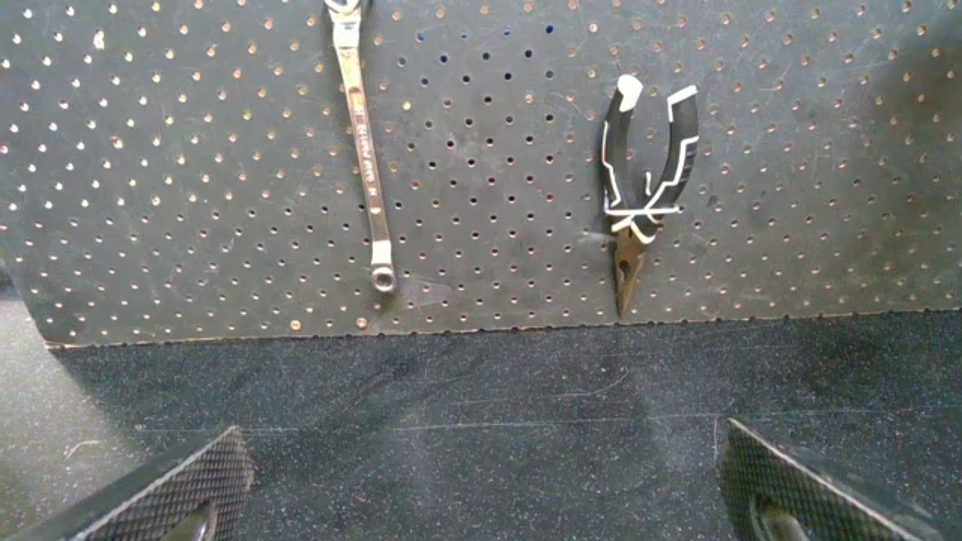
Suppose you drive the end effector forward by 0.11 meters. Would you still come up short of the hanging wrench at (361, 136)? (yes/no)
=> Yes
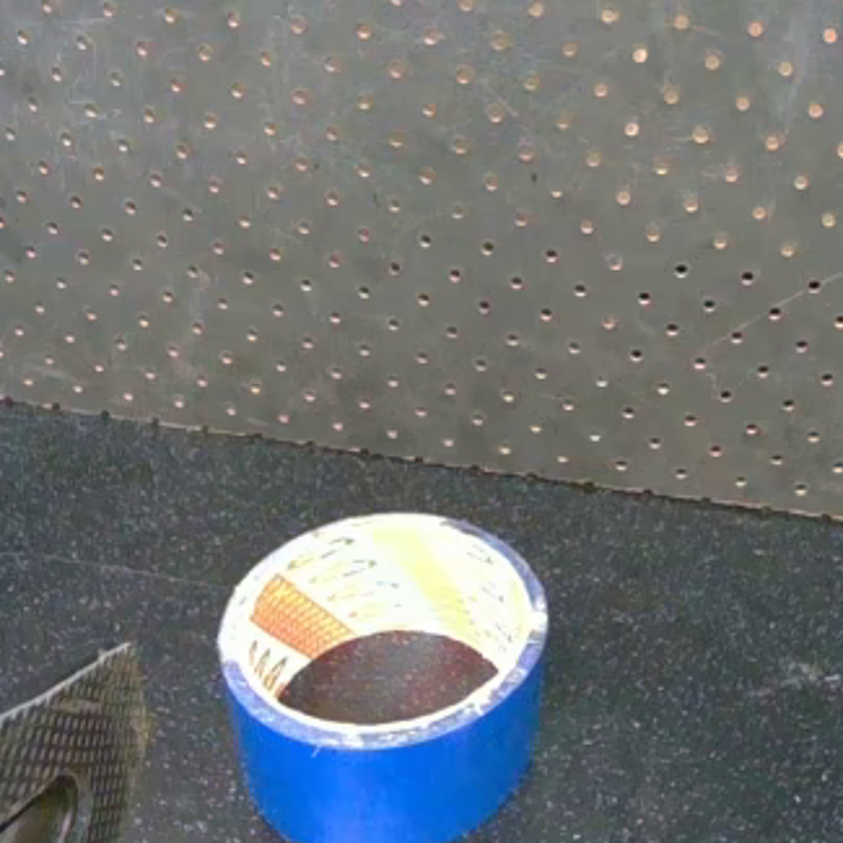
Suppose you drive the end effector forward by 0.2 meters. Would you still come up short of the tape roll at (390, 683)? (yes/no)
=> No
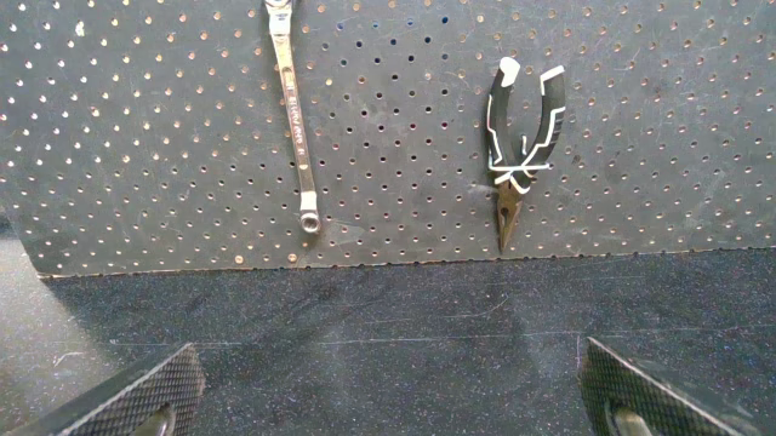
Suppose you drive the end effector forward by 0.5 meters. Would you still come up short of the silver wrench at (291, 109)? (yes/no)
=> No
